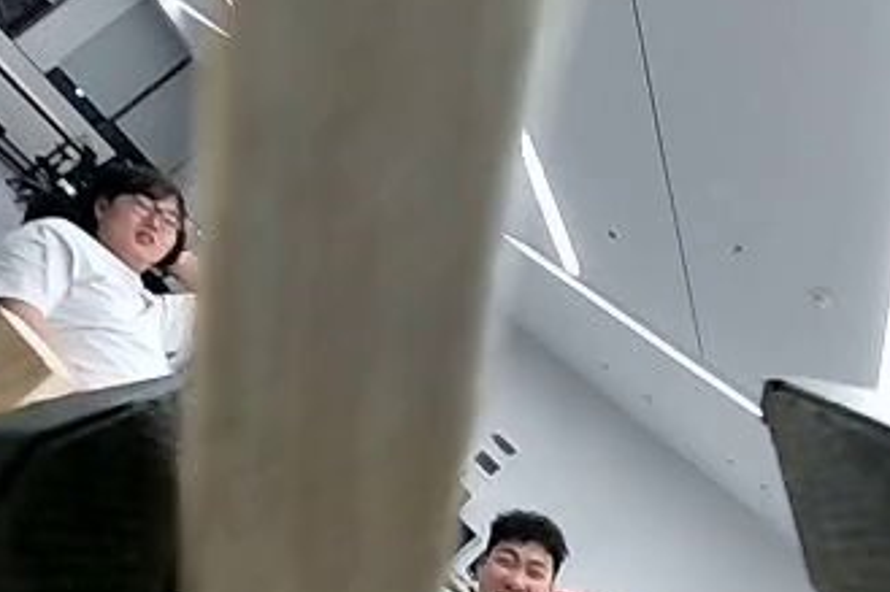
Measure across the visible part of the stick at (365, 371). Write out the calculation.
Actual size ≈ 2.3 cm
Endpoints: (202, 349), (472, 387)
Size in pixels = √((472 - 202)² + (387 - 349)²) = 273 px
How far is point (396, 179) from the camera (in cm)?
6.3
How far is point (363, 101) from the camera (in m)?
0.06
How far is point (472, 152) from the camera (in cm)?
6.4
